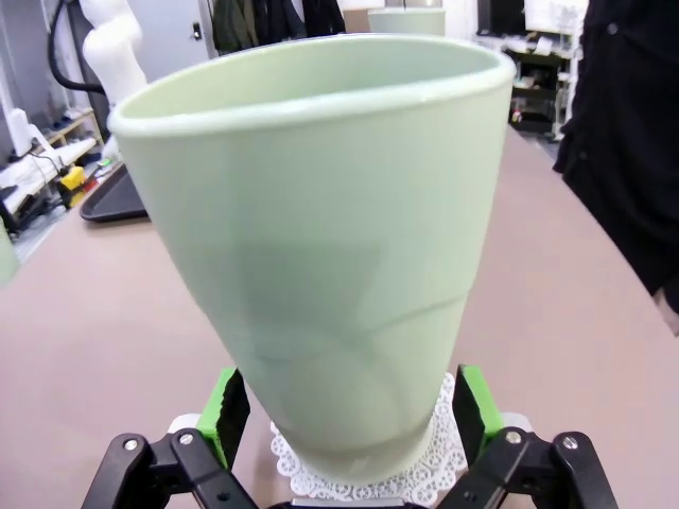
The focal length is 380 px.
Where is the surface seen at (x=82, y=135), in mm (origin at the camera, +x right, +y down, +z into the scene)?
(-2345, -1206, 2795)

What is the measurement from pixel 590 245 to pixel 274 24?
12.420 ft

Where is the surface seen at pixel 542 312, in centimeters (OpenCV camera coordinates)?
(12.6, 2.7, 21.7)

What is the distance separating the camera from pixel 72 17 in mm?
3069

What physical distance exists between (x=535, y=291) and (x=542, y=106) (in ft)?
10.047

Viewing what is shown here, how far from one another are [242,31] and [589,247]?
12.722 ft

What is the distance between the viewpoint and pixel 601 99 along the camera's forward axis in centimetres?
41.8

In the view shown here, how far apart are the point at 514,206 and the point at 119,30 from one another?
2.933ft

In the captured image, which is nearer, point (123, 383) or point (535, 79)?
point (123, 383)

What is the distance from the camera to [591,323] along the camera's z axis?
202 millimetres

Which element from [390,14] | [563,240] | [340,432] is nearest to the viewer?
[340,432]

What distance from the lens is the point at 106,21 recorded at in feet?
2.112

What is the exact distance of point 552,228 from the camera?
0.282 metres

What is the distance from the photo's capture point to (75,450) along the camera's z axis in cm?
16.8

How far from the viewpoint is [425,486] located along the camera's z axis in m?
0.148

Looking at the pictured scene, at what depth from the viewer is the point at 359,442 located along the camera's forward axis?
0.115 metres

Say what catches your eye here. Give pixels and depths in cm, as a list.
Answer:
- lacy coaster (419, 475): 15.2 cm

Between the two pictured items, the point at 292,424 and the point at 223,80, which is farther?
the point at 292,424
